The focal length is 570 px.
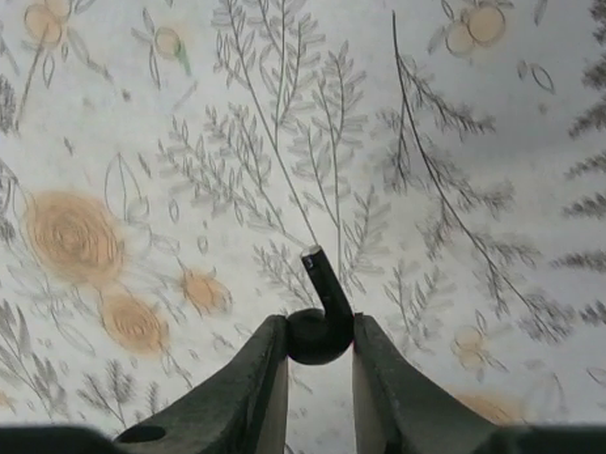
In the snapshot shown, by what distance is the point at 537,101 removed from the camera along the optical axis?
16.0 cm

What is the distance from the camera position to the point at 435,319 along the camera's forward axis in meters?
0.199

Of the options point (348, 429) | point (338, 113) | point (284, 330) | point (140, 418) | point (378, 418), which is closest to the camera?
point (378, 418)

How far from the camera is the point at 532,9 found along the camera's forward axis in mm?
150

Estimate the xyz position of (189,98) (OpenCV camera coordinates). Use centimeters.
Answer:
(-3.6, -4.1, 18.4)

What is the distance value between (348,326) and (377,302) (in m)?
0.061

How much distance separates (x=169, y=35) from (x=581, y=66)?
119 mm

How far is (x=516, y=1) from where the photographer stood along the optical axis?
150mm

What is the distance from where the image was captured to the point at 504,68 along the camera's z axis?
0.158 metres

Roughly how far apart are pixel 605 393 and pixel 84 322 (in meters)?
0.206

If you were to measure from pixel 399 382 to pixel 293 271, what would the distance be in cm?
11.2

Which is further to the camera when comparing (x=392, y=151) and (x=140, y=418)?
(x=140, y=418)

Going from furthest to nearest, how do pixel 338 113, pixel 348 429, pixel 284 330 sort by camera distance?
pixel 348 429 → pixel 338 113 → pixel 284 330

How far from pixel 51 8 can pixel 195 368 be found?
0.466ft

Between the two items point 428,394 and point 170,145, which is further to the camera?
point 170,145

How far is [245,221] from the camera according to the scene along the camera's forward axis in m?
0.199

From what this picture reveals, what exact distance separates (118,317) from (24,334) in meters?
0.051

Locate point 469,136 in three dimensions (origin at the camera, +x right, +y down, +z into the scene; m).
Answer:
(0.050, -0.027, 0.169)

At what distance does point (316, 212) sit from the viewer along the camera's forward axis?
19.1 centimetres

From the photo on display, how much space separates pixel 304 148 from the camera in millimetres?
182

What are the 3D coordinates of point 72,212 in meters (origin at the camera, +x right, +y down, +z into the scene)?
(-0.086, -0.005, 0.214)

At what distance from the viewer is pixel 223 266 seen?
0.210 metres

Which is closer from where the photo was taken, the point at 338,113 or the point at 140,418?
the point at 338,113
